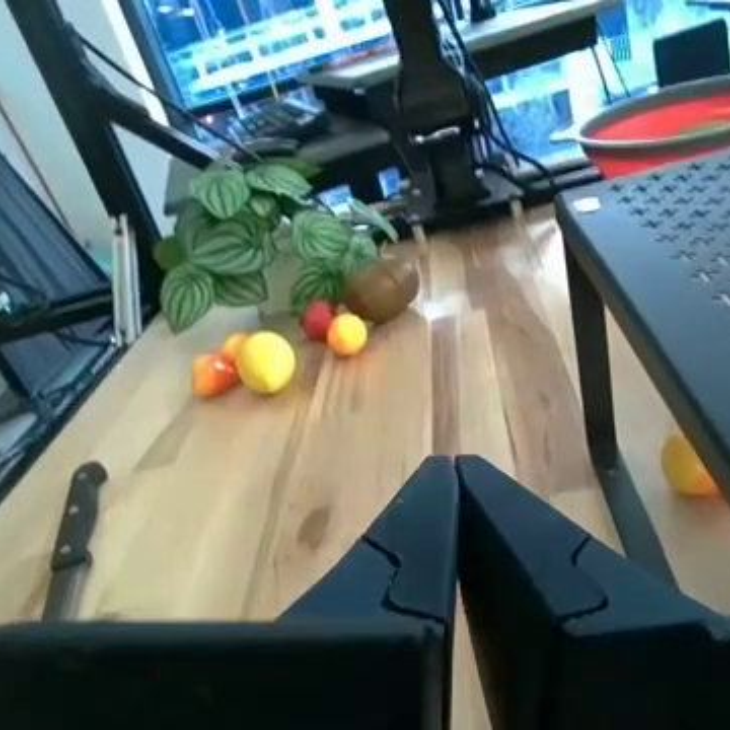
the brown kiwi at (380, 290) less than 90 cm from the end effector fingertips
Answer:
yep
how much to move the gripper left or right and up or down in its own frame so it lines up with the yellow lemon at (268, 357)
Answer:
left by 10.8 cm and down by 11.1 cm
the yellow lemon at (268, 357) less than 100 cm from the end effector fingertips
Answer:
yep
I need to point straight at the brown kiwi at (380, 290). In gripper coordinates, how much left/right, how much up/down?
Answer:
left by 2.8 cm and down by 8.0 cm
